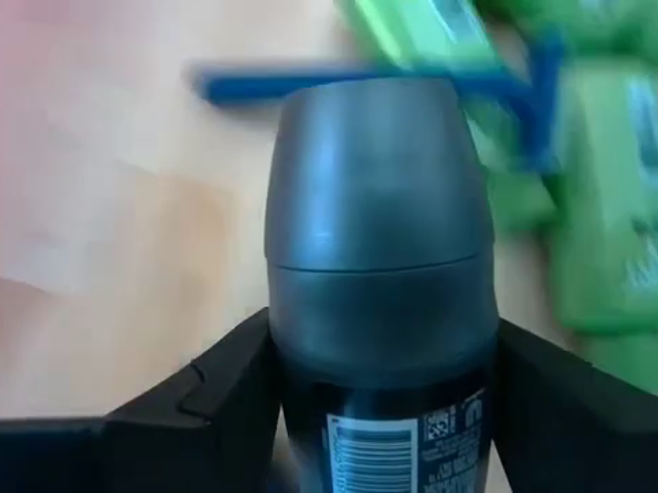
The dark grey oval bottle near (381, 260) vs the spot at (258, 292), which is nearer the lens? Answer in a sentence.
Answer: The dark grey oval bottle near (381, 260) is closest.
The spot at (198, 222) vs the spot at (306, 149), which is nearer the lens? Answer in a sentence.
Answer: The spot at (306, 149) is closest.
The spot at (328, 280) vs the spot at (398, 58), which is nearer the lens? Answer in a sentence.
Answer: The spot at (328, 280) is closest.
Could you estimate how far the spot at (189, 356) is from the camera? Tell me briefly.
Answer: Estimated at 14.8 centimeters.
Estimate the distance from the camera to the spot at (84, 319). Answer in a sentence.
Answer: The camera is 14.7 centimeters from the spot at (84, 319).
how far the dark grey oval bottle near (381, 260) from the spot at (84, 319)
Answer in a sentence.
Answer: I'd say 11.9 centimeters.
